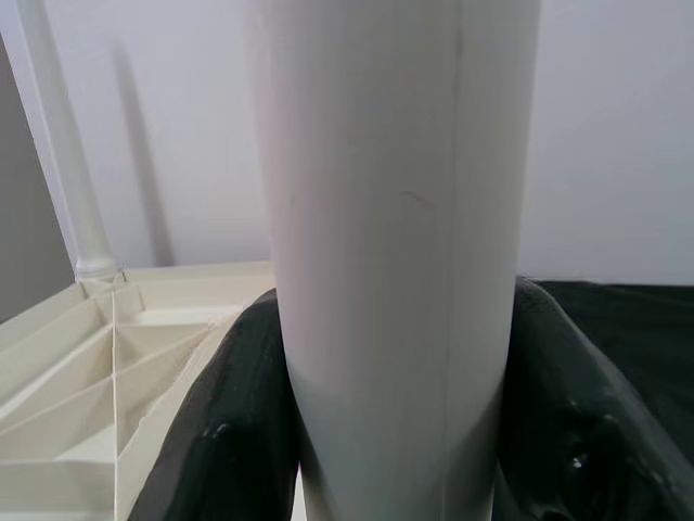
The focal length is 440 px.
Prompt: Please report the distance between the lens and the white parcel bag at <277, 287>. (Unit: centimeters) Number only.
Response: not visible

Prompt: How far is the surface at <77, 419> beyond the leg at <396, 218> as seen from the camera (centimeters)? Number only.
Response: 24.0

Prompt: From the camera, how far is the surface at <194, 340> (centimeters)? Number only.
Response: 36.9

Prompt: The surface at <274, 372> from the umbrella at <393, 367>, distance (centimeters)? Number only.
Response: umbrella not found

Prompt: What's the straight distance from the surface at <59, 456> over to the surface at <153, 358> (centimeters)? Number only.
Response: 8.4

